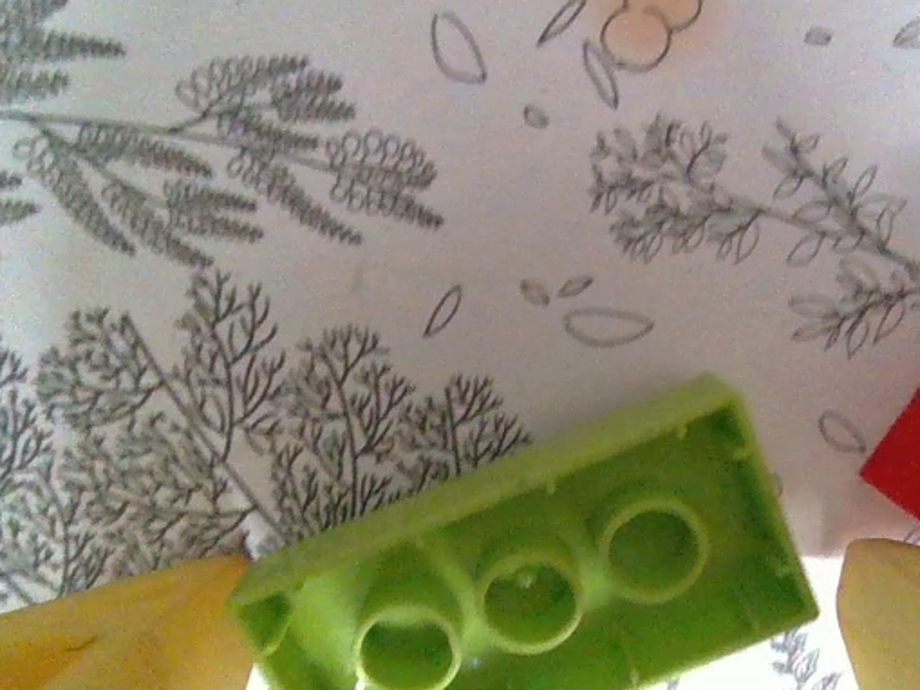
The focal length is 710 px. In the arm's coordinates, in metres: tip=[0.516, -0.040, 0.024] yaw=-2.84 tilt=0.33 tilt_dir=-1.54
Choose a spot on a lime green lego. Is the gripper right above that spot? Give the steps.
Lime green lego: at (619, 553)
Spot straight below the gripper: (547, 581)
Offset right in the image ≈ 0.010 m
Offset up in the image ≈ 0.004 m
Image right, in the arm's axes = (cos(yaw), sin(yaw)) = (cos(-2.84), sin(-2.84)) = (-0.955, -0.297)
Image up, in the arm's axes = (-sin(yaw), cos(yaw)) = (0.297, -0.955)
Move = offset right * image right + offset up * image up = 0.010 * (-0.955, -0.297) + 0.004 * (0.297, -0.955) = (-0.008, -0.007) m
Target = tip + move = (0.516, -0.040) + (-0.008, -0.007) = (0.508, -0.047) m
Length of the move = sqrt((-0.008)^2 + (-0.007)^2) = 0.011 m
Lined up (within 0.02 m)? 0.011 < 0.02, so yes
